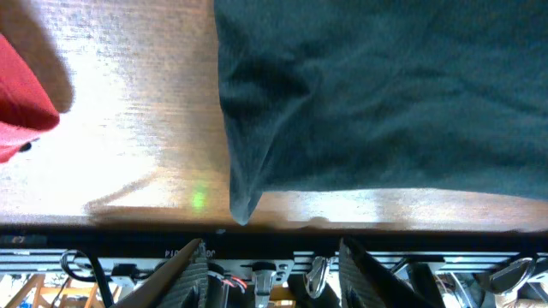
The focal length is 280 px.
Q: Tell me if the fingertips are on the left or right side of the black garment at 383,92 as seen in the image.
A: left
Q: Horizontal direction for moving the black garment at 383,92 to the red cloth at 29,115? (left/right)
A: left
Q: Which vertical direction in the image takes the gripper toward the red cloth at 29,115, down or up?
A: up
